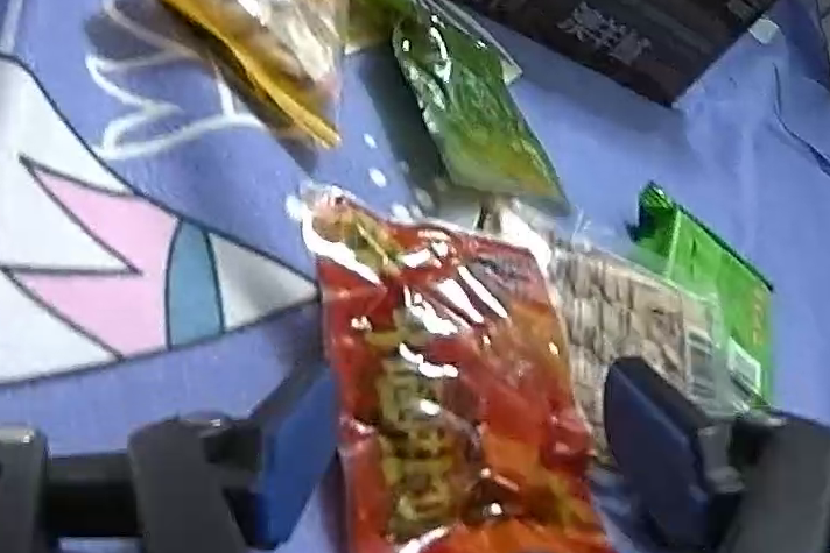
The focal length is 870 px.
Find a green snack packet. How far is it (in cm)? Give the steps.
Position in the image: (680, 246)
Edges: (646, 186), (771, 360)
Span in pixels = sqrt((771 - 646)**2 + (360 - 186)**2) = 214 px
Physical span ~ 7.8 cm
Depth = focal length * physical span / span in pixels = 870 * 7.8 / 214 = 31.7 cm
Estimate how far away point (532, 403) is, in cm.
18.1
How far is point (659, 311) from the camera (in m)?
0.252
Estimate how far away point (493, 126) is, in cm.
26.7
